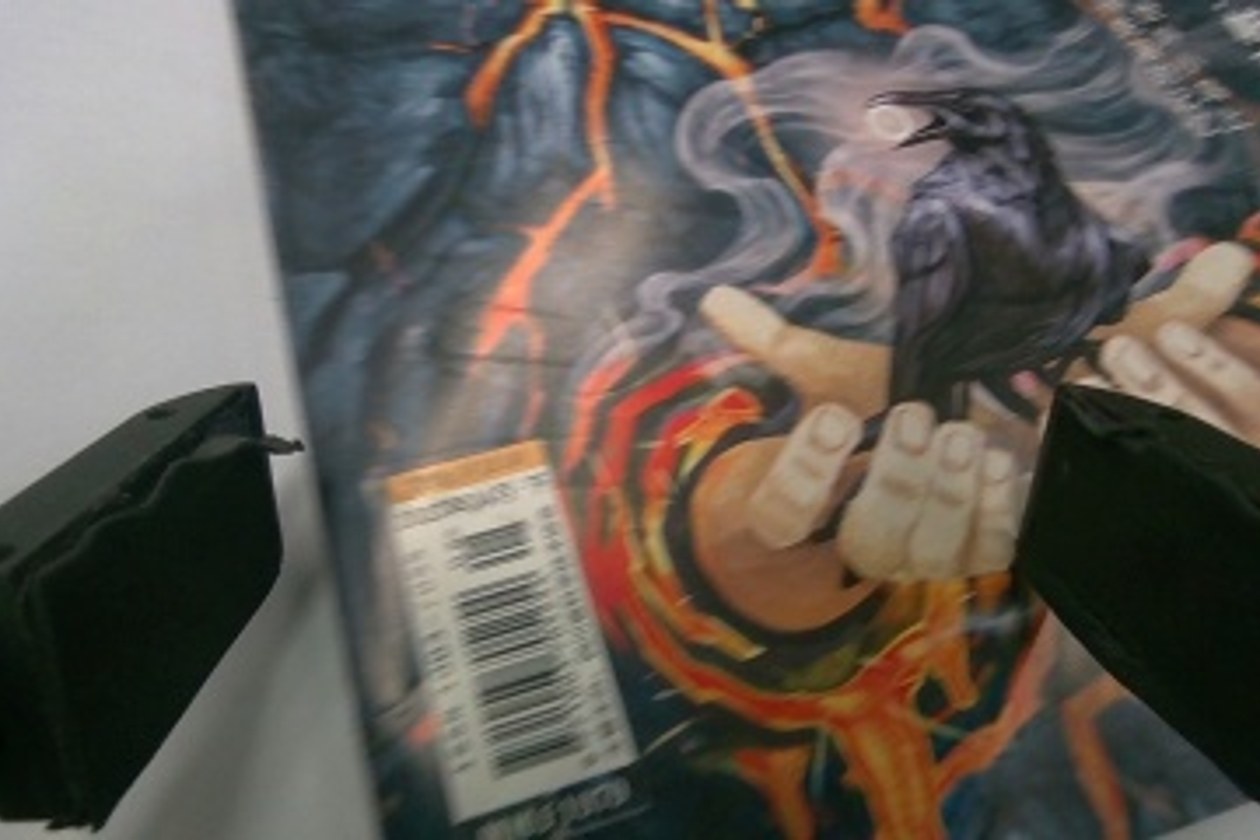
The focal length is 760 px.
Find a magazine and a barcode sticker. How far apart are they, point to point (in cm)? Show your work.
Magazine: at (768, 404), depth ~ 10.0 cm
Barcode sticker: at (505, 628), depth ~ 8.8 cm
Gap in the image plane ~ 4.2 cm
Depth gap = 10.0 - 8.8 = 1.2 cm
Distance = sqrt(gap in the image plane**2 + depth gap**2) = sqrt(4.2**2 + 1.2**2) = 4.4 cm
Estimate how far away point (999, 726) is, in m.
0.087
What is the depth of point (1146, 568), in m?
0.071
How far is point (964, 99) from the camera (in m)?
0.124
